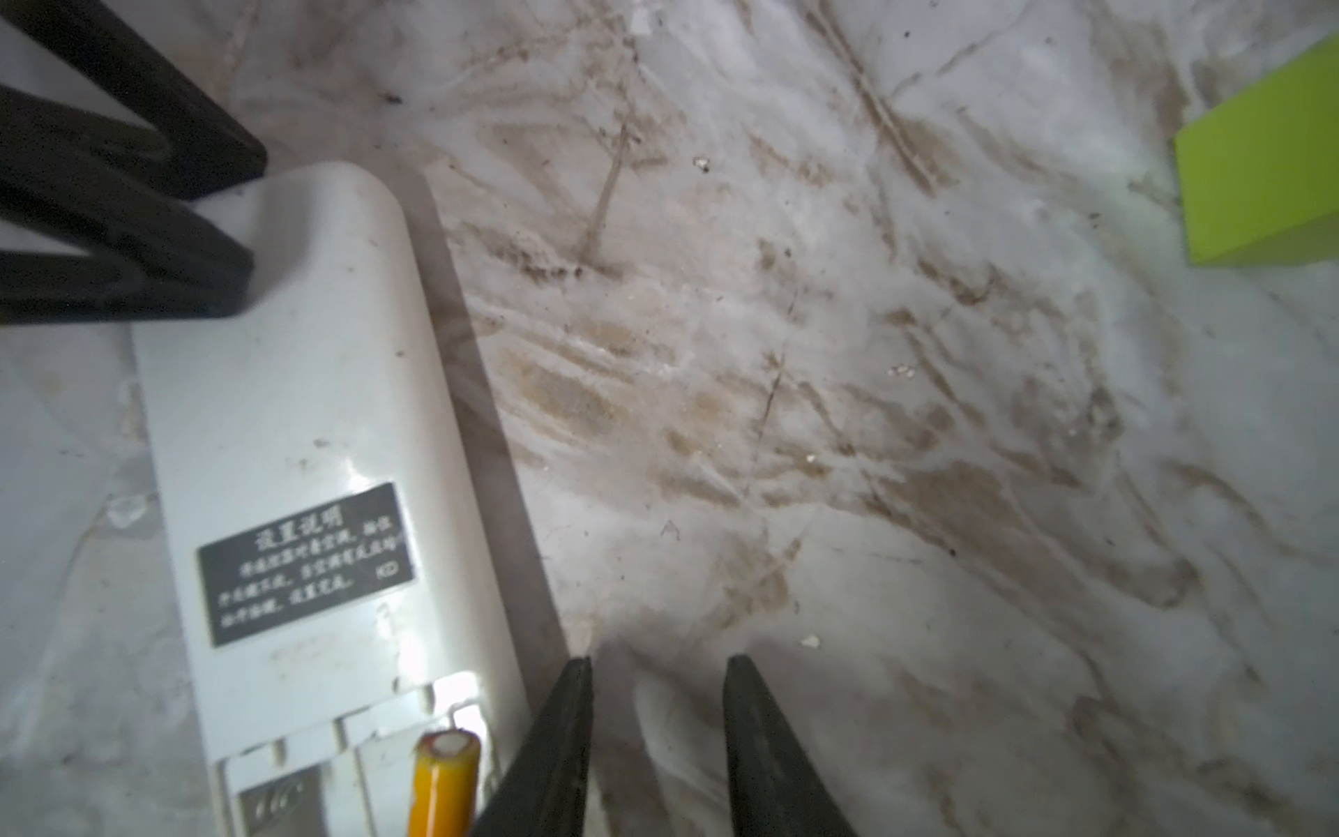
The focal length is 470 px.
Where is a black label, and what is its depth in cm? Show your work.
Pixel: (318, 559)
Endpoints: (206, 597), (403, 529)
Apparent span = √((403 − 206)² + (597 − 529)²) = 208 px
Real span ≈ 3.7 cm
Depth = focal length × real span ÷ apparent span = 470 × 3.7 ÷ 208 = 8.4 cm
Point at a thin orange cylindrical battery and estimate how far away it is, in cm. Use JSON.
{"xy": [453, 757], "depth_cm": 7.3}
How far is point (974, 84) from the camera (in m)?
0.11
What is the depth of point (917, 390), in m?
0.11
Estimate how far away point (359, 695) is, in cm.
8.2
